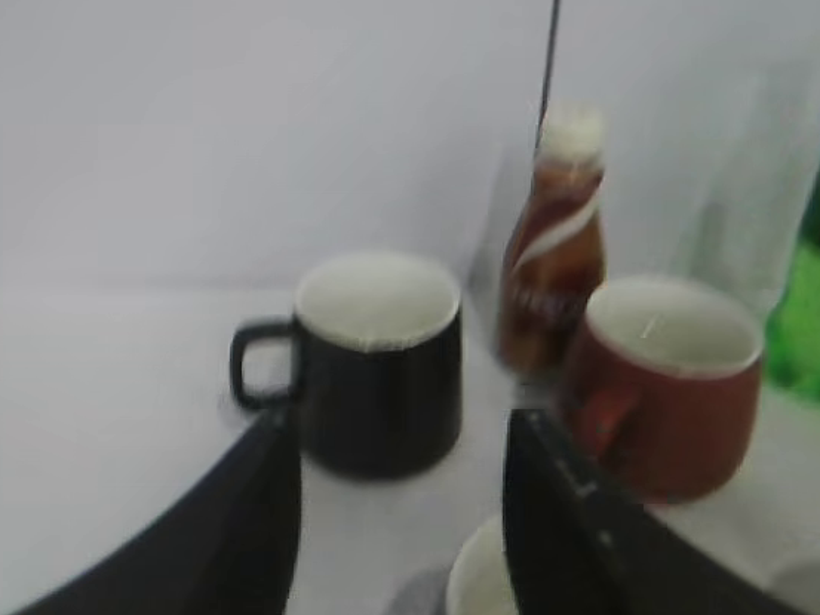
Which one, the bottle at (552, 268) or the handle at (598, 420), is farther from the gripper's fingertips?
the bottle
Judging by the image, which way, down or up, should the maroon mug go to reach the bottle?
up
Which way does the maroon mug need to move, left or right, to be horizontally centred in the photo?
left
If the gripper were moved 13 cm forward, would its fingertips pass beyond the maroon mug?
no
